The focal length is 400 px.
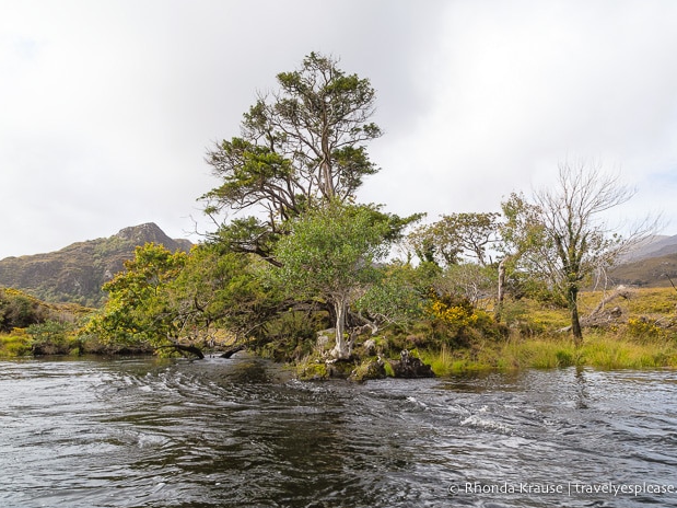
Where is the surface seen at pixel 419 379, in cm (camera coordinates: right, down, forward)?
(355, 551, 1781)

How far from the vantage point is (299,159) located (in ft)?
103

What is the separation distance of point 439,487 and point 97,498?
4825mm

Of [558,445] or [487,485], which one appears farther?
[558,445]

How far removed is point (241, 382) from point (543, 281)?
1944 centimetres

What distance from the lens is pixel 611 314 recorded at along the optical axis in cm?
2778

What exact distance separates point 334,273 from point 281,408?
7314 mm

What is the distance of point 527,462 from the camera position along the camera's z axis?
694cm

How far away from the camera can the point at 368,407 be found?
1193 centimetres

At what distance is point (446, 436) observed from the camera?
28.8 ft

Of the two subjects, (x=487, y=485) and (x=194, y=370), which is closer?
(x=487, y=485)

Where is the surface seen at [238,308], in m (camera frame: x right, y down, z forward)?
(-5.65, 3.06, 22.80)

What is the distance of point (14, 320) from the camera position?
147 feet

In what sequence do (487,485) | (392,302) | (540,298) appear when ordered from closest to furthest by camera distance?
(487,485)
(392,302)
(540,298)

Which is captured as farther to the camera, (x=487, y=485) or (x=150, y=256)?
(x=150, y=256)

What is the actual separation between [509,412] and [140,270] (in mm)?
40038

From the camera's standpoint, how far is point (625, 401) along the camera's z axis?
1140cm

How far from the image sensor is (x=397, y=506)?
5342mm

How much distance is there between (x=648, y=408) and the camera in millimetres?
10365

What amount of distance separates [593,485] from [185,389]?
1440 centimetres

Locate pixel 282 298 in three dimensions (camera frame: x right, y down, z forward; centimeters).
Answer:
(-314, 248, 2262)

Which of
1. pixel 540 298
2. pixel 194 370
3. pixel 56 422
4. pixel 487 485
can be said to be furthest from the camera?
pixel 540 298

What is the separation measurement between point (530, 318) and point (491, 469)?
78.8ft
